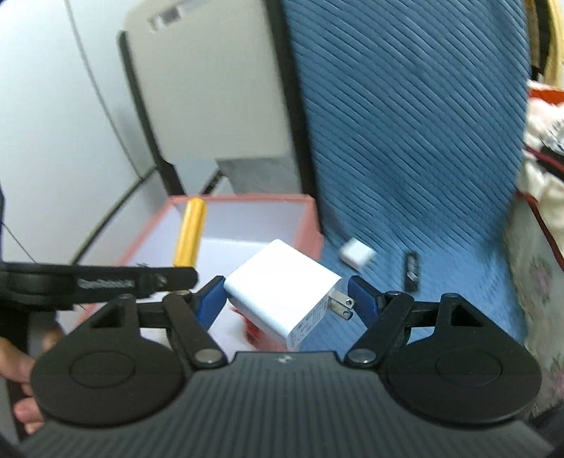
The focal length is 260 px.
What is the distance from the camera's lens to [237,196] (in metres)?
0.47

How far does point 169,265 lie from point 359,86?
49.0cm

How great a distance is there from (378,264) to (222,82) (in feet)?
1.30

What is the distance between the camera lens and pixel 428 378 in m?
0.04

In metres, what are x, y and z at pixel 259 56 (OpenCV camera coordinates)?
(-0.038, -0.234, 0.329)

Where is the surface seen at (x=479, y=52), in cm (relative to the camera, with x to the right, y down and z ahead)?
(27.1, -23.1, 23.3)

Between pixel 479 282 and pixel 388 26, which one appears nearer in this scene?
pixel 388 26

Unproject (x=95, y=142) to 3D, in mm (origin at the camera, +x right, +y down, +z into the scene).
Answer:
(-447, -174, 477)

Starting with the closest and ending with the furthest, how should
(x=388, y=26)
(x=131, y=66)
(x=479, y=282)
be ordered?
1. (x=388, y=26)
2. (x=479, y=282)
3. (x=131, y=66)

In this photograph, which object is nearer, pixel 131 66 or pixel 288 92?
pixel 288 92

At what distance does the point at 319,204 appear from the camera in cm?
44.7

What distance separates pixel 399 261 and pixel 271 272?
0.34 m

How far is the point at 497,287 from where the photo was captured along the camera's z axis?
0.31m

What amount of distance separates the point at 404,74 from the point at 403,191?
190 mm

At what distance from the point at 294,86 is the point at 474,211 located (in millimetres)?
367

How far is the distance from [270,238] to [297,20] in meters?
0.40

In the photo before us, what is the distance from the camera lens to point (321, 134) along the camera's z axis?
0.38 meters

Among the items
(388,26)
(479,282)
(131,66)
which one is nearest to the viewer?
(388,26)

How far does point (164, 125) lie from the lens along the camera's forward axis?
1.539ft

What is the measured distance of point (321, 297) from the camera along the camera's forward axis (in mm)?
125

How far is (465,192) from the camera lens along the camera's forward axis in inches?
14.36

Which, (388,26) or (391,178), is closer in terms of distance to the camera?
(388,26)

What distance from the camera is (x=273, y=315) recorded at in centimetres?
11.9
